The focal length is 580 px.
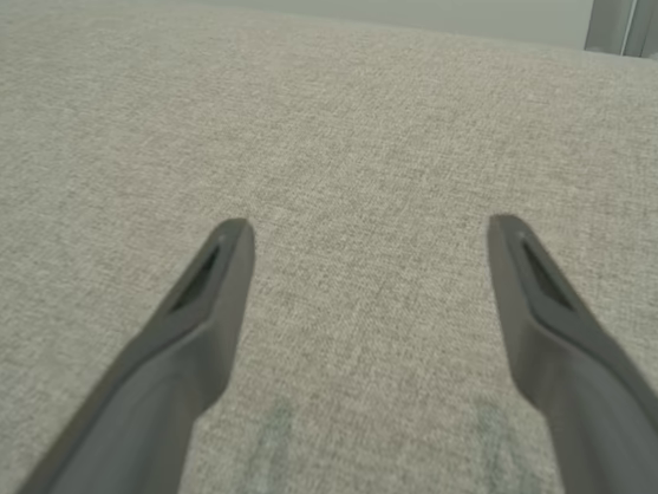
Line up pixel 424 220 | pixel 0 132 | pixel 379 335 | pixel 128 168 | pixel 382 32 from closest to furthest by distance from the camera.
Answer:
1. pixel 379 335
2. pixel 424 220
3. pixel 128 168
4. pixel 0 132
5. pixel 382 32

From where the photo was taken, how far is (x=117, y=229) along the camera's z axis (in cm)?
19.0

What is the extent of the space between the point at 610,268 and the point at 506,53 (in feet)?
0.549

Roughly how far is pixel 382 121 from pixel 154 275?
10.7 centimetres

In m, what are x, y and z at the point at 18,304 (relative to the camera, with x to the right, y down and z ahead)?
(-0.088, 0.016, 0.170)

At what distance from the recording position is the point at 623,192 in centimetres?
18.6

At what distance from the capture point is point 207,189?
7.92 inches

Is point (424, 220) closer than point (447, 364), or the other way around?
point (447, 364)

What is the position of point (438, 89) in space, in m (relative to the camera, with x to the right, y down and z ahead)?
(0.048, -0.069, 0.248)

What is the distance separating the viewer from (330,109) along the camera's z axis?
0.237m

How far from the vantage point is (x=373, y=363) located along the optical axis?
0.478ft

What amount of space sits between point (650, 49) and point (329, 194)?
49.1 cm

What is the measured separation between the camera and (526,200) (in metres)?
0.185

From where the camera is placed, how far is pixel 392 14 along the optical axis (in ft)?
2.011

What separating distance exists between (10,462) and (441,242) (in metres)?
0.121

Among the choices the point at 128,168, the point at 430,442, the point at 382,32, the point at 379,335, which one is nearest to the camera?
the point at 430,442

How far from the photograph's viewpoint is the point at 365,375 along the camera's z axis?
0.144 metres

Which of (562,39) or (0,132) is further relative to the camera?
(562,39)

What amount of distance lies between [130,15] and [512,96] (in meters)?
0.244

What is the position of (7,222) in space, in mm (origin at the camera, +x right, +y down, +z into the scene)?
(-107, -8, 197)

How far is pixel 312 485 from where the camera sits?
12.6cm

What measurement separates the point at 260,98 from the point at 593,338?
0.642 ft
